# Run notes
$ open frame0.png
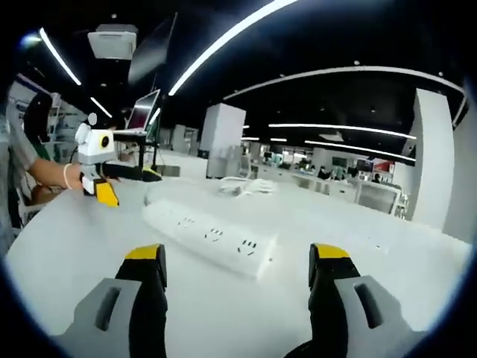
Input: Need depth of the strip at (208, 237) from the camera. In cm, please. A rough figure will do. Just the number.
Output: 20
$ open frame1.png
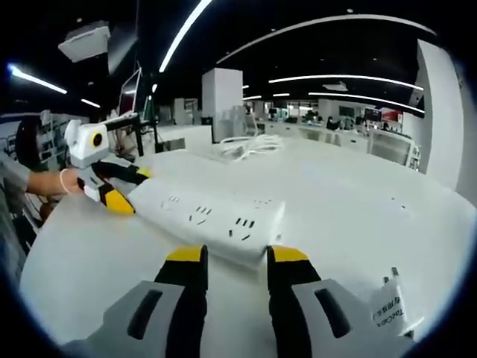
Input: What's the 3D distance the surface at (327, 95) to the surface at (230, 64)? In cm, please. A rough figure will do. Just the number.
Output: 339
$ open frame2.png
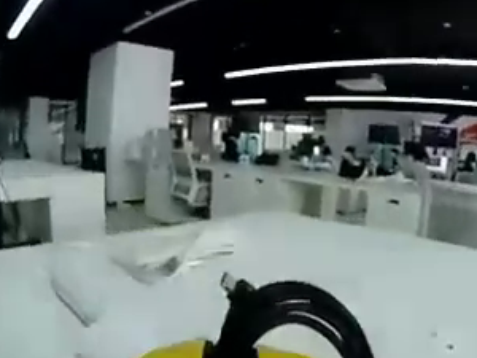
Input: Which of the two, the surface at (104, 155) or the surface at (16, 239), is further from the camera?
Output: surface at (104, 155)
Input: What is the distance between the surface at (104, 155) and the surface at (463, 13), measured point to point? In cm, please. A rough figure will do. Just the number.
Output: 490
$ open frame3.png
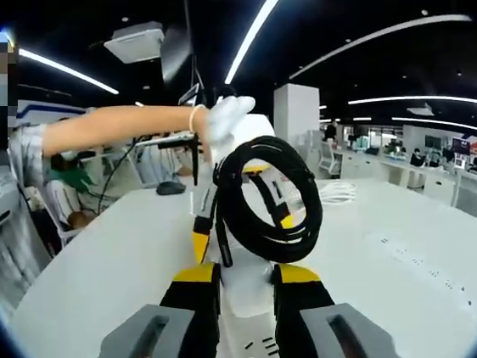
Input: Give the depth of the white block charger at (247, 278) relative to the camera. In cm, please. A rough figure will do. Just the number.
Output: 10
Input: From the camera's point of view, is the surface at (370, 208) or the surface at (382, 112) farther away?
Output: surface at (382, 112)
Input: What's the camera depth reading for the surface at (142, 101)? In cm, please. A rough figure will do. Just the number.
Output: 496
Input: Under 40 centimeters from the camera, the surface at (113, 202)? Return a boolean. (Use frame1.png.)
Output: True
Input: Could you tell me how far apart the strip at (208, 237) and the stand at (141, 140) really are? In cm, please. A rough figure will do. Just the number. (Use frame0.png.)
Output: 79
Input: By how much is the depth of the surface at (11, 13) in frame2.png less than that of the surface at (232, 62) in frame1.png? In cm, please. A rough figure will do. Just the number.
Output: 51
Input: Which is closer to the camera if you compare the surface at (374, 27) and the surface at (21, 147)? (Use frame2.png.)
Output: surface at (374, 27)
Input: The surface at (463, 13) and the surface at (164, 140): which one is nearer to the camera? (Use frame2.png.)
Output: surface at (463, 13)
